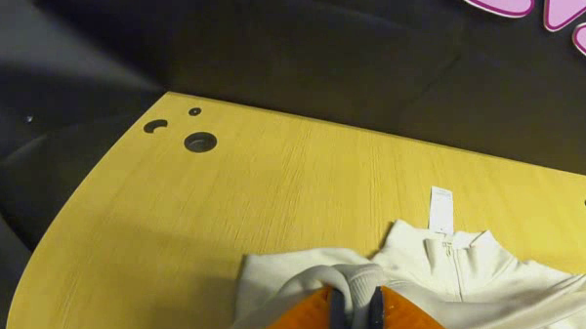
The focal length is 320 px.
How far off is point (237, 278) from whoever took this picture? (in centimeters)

I'd say 33.9 cm.

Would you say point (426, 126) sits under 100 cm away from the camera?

yep

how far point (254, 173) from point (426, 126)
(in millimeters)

~326 mm

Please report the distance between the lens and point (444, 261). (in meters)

About 0.350 m from the camera.

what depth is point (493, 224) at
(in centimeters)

That's 42.7 cm.

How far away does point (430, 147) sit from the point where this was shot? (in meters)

Maybe 0.569 m.

